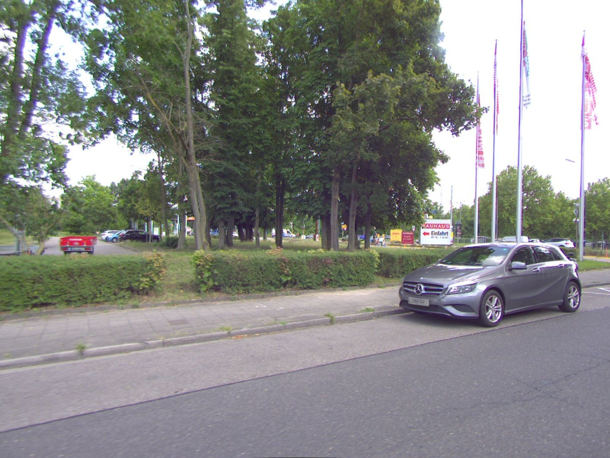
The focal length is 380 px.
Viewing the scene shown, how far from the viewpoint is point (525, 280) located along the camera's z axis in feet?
23.5

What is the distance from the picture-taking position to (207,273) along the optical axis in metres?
8.36

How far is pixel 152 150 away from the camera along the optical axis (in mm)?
30546

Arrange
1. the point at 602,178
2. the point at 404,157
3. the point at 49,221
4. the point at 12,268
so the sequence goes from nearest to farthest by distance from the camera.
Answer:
the point at 12,268
the point at 49,221
the point at 404,157
the point at 602,178

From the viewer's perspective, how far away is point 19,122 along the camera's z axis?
36.7 feet

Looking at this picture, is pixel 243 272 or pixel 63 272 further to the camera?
pixel 243 272

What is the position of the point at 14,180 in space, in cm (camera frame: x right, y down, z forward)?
(-721, -115, 921)

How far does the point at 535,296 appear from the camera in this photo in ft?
24.0

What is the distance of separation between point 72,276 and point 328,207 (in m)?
18.5

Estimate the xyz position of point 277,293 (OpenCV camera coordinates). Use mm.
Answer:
(-645, 1465, 8837)

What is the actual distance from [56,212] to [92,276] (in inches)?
172

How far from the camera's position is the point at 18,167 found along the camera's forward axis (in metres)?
9.39

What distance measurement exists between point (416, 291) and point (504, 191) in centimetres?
7791

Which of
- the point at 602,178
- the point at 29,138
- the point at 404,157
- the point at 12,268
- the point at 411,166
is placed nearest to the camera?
the point at 12,268

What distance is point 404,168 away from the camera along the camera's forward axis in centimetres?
2038

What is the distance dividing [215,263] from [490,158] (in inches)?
731

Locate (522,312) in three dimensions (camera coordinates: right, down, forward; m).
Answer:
(4.32, 1.59, 7.52)

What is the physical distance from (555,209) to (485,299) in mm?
79700

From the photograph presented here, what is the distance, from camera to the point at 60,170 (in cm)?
1004

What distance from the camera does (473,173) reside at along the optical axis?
25.5m

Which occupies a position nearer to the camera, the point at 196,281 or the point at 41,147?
the point at 196,281

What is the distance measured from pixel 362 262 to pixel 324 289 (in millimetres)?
1524
